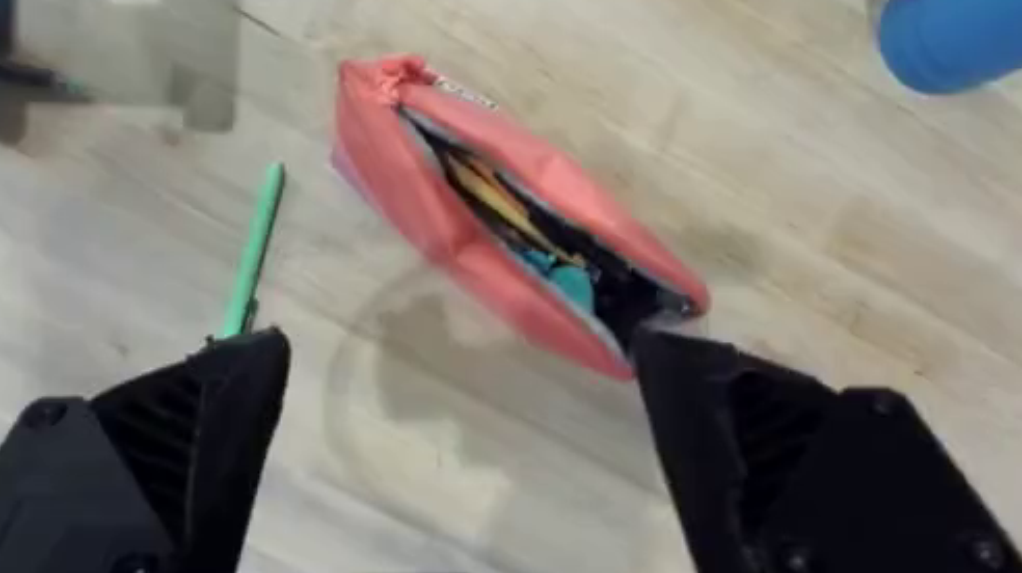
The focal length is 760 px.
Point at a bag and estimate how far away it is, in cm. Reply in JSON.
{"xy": [487, 198], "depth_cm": 42.4}
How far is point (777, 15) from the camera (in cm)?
45.6
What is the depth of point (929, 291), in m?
0.472
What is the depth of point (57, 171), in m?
0.449
